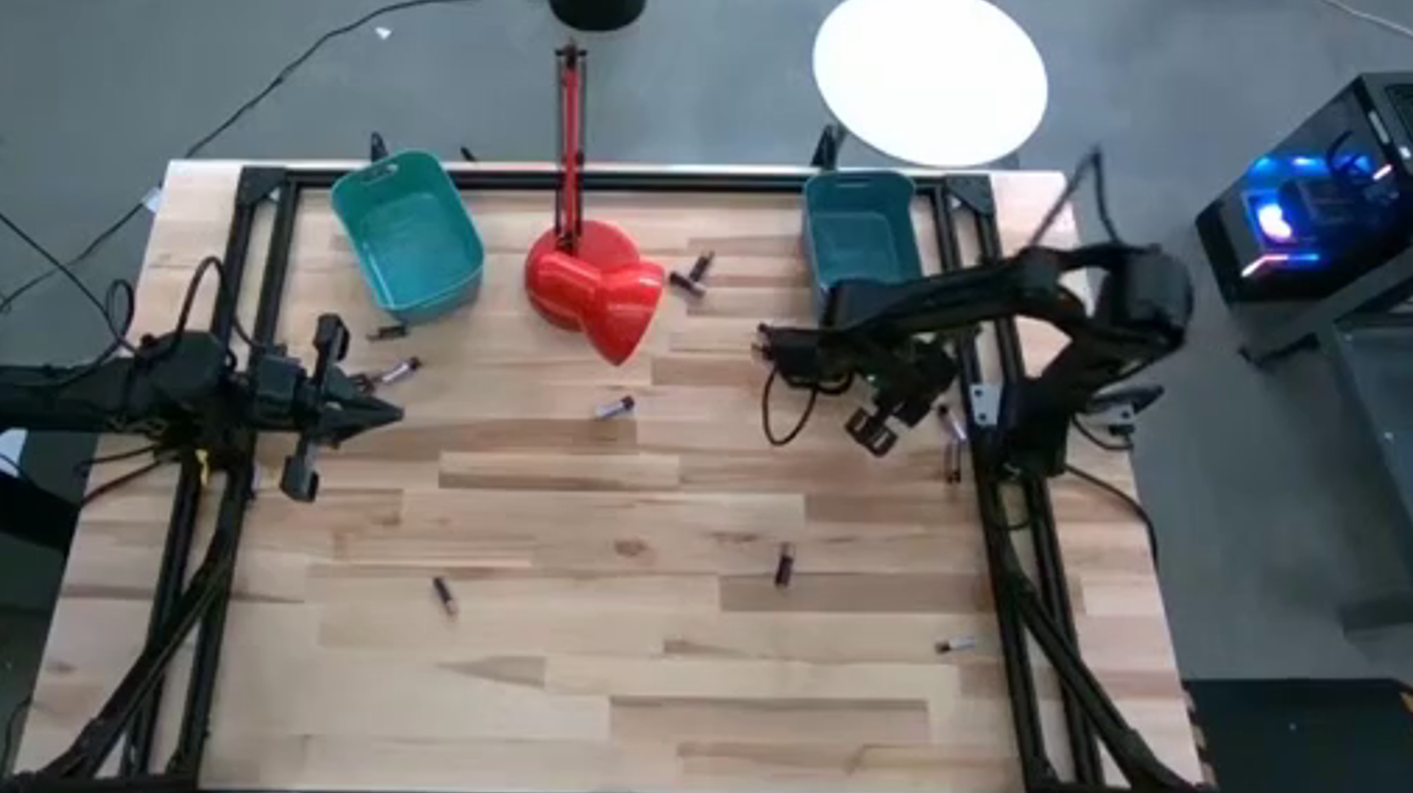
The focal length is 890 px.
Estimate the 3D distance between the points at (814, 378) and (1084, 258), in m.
0.293
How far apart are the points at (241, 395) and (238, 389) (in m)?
0.007
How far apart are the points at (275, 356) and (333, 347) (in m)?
0.089
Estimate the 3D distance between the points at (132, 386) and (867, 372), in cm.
71.8
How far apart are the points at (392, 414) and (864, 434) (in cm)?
50.8
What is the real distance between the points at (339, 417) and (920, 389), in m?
0.599
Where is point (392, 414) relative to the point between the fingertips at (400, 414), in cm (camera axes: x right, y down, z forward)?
-0.7, -0.1, -0.6
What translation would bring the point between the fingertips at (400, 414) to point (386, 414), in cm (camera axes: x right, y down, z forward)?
-1.2, -0.1, -0.7
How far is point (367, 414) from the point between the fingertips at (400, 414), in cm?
3.2
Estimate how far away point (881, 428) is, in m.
0.970
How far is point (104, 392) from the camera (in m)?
0.861
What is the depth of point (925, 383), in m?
0.948
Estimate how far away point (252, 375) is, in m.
0.860
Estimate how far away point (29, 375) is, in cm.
87.4
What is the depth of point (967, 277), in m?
0.750
